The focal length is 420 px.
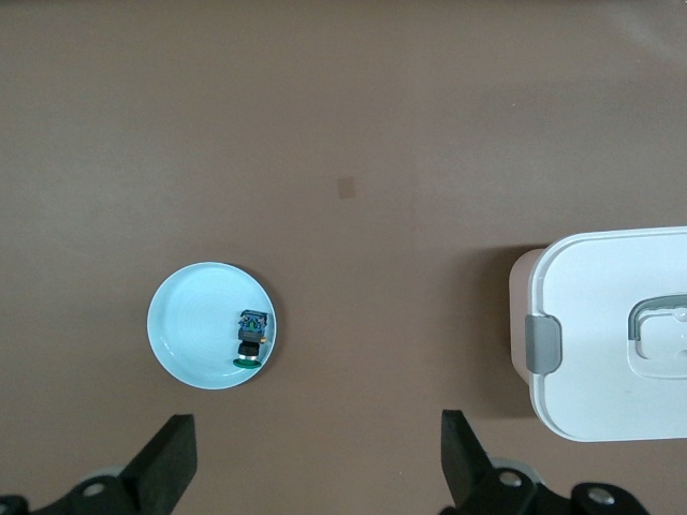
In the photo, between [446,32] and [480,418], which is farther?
[480,418]

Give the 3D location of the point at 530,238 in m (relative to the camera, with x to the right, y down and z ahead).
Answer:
(0.265, -0.034, 0.598)

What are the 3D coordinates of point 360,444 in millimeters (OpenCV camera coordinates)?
(20, 274, 622)

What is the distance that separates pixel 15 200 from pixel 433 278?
2.022ft

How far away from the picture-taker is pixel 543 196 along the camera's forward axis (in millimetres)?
594

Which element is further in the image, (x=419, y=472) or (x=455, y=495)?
(x=419, y=472)

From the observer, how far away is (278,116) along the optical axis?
58.7cm

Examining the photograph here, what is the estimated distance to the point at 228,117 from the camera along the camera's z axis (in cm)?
58.8

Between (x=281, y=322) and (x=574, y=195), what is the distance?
0.461 meters

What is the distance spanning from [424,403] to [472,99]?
44.6 centimetres

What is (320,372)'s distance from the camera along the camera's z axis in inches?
24.18

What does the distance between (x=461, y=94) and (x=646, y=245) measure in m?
0.306

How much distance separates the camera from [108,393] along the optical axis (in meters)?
0.618

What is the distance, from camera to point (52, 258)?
60.4 cm

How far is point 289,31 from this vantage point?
0.578 metres

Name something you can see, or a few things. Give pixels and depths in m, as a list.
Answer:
- white box (602, 353): 0.451 m
- light blue plate (193, 333): 0.607 m

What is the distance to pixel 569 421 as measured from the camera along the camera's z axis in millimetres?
457

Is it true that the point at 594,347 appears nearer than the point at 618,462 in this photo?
Yes
